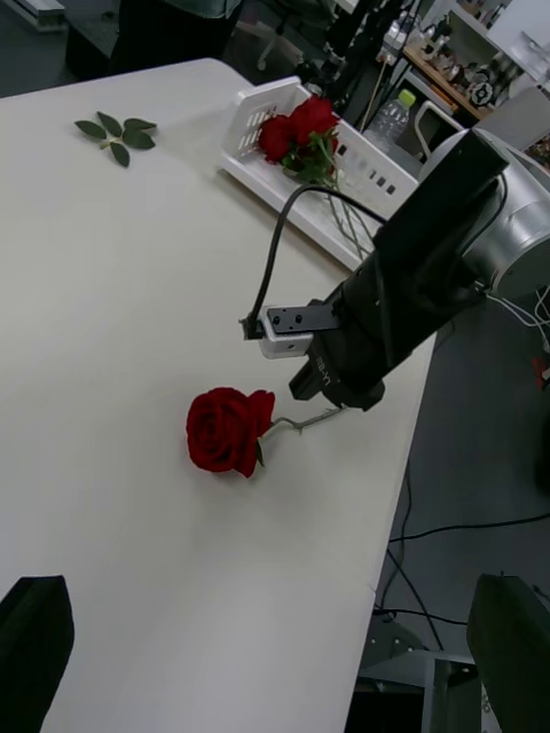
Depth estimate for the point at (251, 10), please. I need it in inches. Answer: 143.4 in.
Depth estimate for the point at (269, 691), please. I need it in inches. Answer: 14.2 in.
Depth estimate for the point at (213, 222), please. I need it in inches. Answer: 26.6 in.
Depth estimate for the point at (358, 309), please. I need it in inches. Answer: 14.6 in.
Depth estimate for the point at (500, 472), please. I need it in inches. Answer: 78.3 in.
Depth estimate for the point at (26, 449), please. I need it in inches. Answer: 14.8 in.
